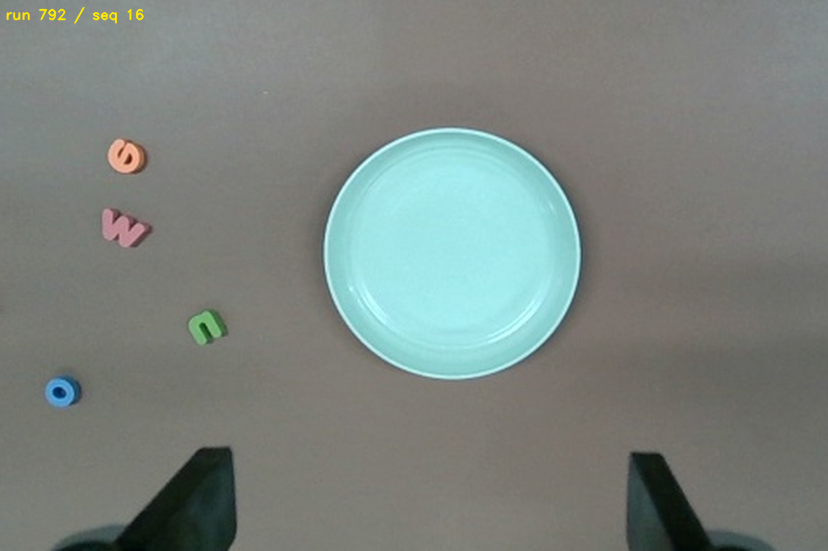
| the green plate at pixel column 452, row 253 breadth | 20.0 centimetres |
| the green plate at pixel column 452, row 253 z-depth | 53.8 centimetres |
